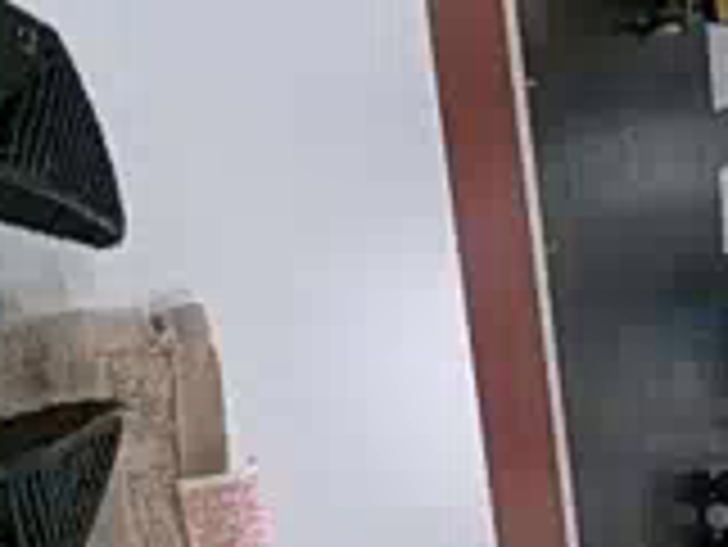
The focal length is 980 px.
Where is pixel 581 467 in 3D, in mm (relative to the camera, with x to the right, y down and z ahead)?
(765, 684, 3360)

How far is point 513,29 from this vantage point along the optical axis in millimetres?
2966

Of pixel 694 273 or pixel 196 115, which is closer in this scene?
pixel 196 115

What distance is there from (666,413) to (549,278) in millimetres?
1756

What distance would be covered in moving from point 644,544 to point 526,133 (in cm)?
204.6

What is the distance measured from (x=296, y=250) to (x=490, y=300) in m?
2.428

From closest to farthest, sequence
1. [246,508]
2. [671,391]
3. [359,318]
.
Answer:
[246,508] → [359,318] → [671,391]

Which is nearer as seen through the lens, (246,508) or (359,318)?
(246,508)

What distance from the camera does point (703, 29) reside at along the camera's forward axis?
595.2 cm

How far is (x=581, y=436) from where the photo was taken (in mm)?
3379

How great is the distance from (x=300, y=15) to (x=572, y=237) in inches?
125.96

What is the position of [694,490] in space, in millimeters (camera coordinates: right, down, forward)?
(1762, 1158, 5033)

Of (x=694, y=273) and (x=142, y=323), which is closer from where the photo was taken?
(x=142, y=323)

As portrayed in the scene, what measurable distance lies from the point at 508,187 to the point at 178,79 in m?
2.645

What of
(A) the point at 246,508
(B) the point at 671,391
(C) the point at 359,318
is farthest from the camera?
(B) the point at 671,391

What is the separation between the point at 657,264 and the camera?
15.086 ft

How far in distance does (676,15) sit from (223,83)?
14.618ft

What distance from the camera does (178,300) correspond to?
0.871 ft

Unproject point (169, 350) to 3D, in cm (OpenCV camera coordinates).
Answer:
(-4.7, 1.9, 24.6)

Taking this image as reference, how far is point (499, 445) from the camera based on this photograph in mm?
2729

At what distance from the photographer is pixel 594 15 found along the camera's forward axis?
3.796 metres

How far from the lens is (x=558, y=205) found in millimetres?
3310

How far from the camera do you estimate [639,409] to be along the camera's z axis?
4.118m
